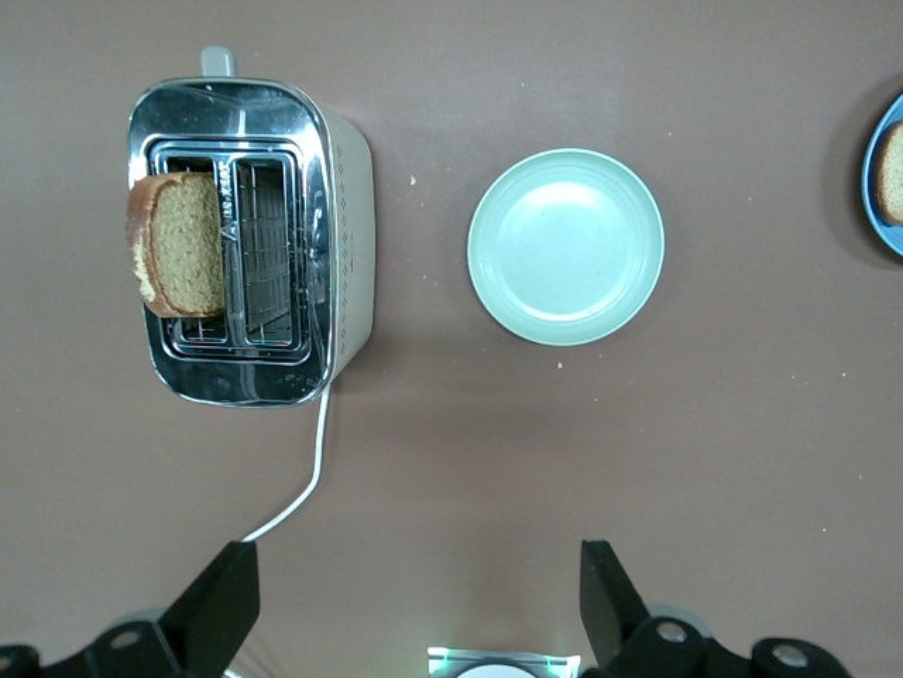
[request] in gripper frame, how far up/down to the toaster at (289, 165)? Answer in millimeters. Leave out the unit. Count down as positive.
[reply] -171
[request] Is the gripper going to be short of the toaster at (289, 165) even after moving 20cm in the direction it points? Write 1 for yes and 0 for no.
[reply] 1
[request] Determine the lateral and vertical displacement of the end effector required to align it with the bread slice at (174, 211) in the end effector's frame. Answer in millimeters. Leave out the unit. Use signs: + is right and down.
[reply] -188, -137
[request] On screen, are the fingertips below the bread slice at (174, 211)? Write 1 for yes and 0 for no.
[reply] 1
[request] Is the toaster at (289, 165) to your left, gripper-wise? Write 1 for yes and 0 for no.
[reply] 1
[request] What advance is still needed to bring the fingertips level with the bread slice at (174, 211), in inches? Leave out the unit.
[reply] 9.0
